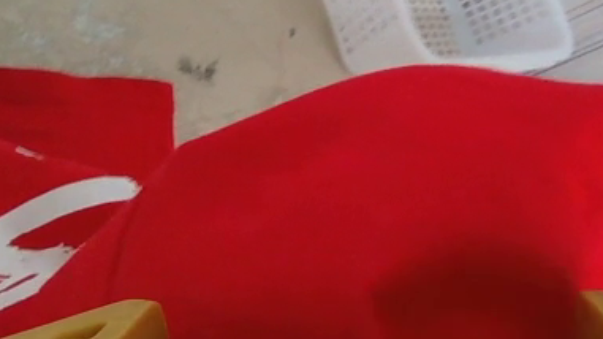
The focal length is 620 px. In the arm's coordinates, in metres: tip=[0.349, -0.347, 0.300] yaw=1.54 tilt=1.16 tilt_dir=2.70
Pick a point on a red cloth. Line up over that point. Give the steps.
Red cloth: at (366, 259)
Going straight down, the gripper lands at: (362, 322)
Offset right in the image ≈ -0.005 m
Offset up in the image ≈ 0.007 m
Image right, in the arm's axes = (cos(yaw), sin(yaw)) = (cos(1.54), sin(1.54)) = (0.031, 1.000)
Image up, in the arm's axes = (-sin(yaw), cos(yaw)) = (-1.000, 0.031)
Move = offset right * image right + offset up * image up = -0.005 * (0.031, 1.000) + 0.007 * (-1.000, 0.031) = (-0.007, -0.005) m
Goal = tip + move = (0.349, -0.347) + (-0.007, -0.005) = (0.342, -0.352) m
Length of the move = sqrt((-0.007)^2 + (-0.005)^2) = 0.009 m
Lined up before moving (within 0.02 m)? 0.009 < 0.02, so yes
